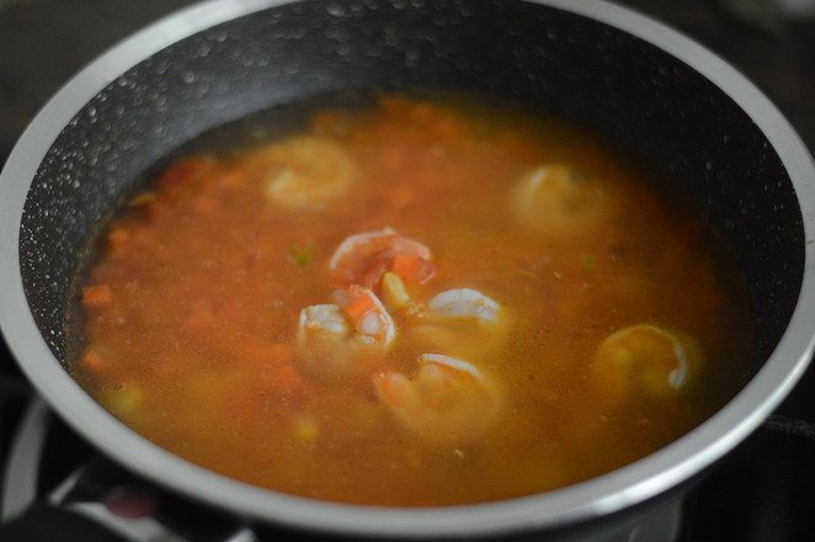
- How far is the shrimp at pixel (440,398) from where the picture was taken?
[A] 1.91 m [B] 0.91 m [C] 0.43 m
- [C]
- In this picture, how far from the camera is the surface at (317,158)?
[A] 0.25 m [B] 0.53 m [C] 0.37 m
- [B]
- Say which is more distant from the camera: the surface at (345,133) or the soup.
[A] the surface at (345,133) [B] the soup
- [A]
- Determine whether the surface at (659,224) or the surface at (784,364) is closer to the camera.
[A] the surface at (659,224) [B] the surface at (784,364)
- [B]
